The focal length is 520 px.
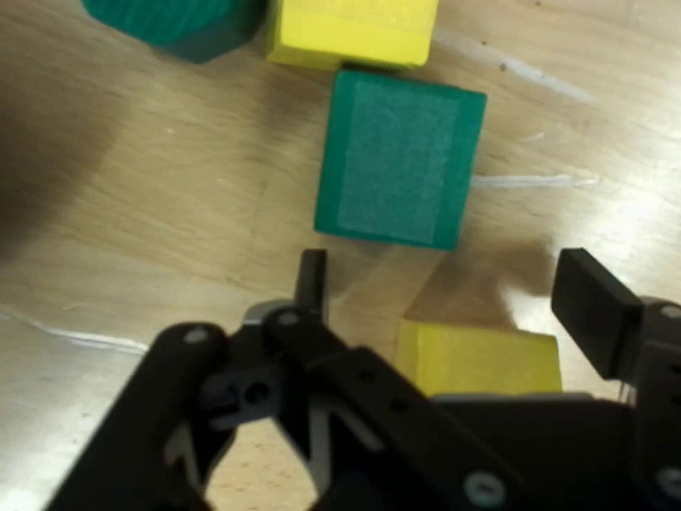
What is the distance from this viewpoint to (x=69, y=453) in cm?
17.5

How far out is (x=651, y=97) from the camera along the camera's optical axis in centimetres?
15.2

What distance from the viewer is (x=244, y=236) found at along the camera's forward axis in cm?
15.9

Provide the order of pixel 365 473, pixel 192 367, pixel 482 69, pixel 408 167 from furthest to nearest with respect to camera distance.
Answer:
pixel 482 69 → pixel 408 167 → pixel 192 367 → pixel 365 473

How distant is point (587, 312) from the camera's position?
0.145 meters

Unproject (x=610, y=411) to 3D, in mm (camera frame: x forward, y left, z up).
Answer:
(90, -47, -27)

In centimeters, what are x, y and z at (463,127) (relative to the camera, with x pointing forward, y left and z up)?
(12.6, -3.0, 3.1)

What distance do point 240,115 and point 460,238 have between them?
76 millimetres

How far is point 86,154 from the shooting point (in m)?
0.153

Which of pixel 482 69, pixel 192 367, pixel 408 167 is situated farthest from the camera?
pixel 482 69

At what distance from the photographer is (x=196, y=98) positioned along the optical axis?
150 mm

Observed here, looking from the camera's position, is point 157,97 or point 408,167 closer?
point 408,167

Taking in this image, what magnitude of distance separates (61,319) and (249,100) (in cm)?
8.9

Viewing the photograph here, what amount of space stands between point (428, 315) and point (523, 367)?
38 mm

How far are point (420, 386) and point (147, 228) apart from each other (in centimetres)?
9.2

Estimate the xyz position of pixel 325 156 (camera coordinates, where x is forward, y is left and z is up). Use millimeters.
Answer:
(128, 4, 24)

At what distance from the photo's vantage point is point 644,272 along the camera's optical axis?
166 mm

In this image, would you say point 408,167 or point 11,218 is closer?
point 408,167

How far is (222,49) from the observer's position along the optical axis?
5.46 inches

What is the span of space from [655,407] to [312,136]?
0.361ft

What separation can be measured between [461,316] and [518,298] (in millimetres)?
19

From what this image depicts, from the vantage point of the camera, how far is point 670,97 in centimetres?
15.2

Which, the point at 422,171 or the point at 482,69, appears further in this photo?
the point at 482,69
